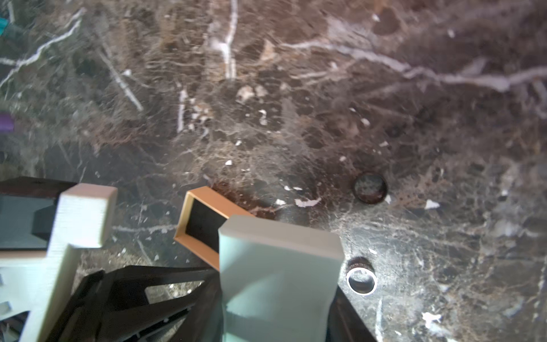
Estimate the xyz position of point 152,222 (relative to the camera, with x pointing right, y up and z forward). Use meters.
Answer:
(-0.136, -0.050, 0.221)

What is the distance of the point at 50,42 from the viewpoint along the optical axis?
24.3 cm

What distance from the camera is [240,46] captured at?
0.541ft

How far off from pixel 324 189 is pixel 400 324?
113 millimetres

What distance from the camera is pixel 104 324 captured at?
111mm

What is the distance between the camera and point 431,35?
0.405 feet

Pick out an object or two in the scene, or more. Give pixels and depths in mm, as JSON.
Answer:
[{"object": "mint-green lid", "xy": [278, 251], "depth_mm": 78}]

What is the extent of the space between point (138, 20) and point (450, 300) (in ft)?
1.163

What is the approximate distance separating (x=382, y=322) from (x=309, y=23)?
224 mm

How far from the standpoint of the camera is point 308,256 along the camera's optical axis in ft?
0.250

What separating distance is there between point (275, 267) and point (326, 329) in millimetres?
33

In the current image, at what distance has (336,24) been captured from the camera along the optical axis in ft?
0.459

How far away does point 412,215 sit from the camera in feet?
0.452

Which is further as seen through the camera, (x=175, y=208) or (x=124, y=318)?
(x=175, y=208)

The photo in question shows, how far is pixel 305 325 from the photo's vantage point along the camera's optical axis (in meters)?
0.082

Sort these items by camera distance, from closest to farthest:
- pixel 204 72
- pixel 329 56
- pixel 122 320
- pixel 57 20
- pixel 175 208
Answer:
1. pixel 122 320
2. pixel 329 56
3. pixel 204 72
4. pixel 175 208
5. pixel 57 20

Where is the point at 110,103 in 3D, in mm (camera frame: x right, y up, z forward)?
(-186, 78, 222)

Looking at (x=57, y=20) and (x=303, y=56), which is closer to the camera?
(x=303, y=56)
